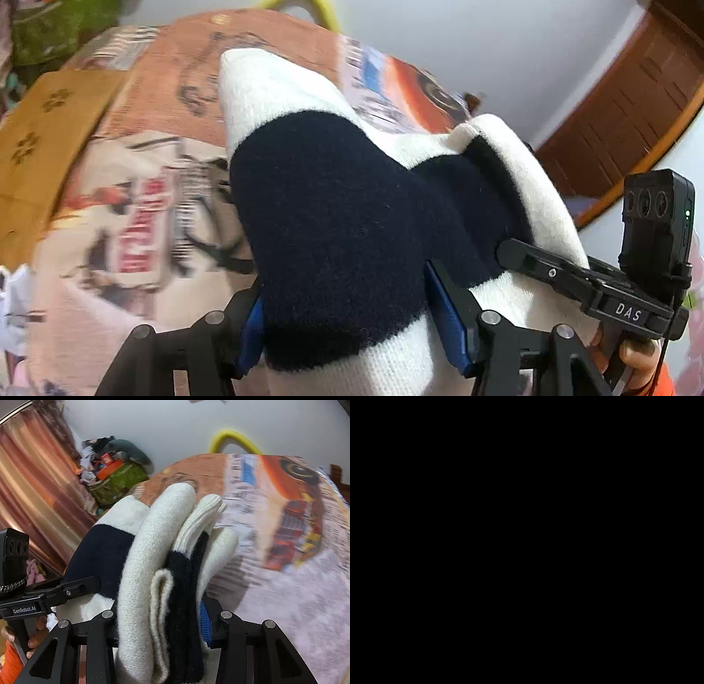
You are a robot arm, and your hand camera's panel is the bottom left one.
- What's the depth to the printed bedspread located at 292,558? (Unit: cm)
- 17.5 centimetres.
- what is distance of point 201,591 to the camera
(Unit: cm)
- 9.6 centimetres.
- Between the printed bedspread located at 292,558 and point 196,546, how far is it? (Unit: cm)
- 17.7 centimetres.
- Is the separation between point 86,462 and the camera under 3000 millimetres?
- Yes.
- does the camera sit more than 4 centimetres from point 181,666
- Yes.
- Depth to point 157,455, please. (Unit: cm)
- 140.8 centimetres.
